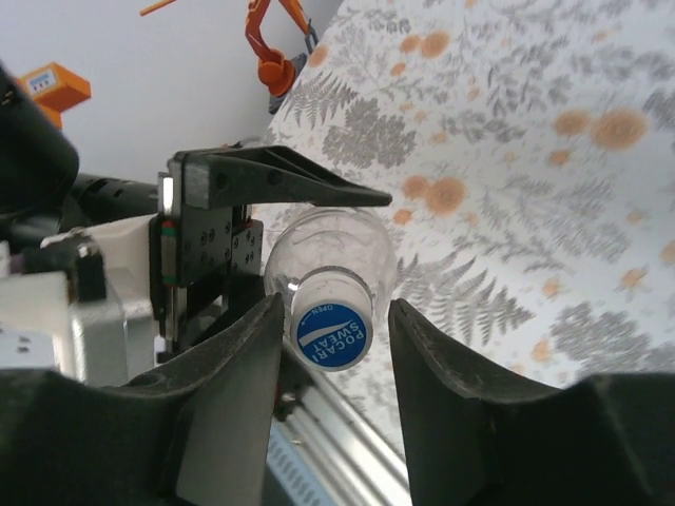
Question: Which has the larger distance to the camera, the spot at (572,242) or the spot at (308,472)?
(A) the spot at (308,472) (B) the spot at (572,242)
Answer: A

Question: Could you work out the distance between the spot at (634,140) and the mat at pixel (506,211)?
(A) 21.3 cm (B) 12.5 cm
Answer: B

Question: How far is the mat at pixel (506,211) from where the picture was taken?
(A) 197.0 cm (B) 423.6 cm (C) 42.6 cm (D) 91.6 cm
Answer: C

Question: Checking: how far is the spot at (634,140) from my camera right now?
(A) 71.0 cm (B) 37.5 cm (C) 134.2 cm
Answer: B

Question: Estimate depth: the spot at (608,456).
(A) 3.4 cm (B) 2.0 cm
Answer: A

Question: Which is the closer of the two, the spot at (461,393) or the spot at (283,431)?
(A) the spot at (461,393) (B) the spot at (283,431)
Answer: A

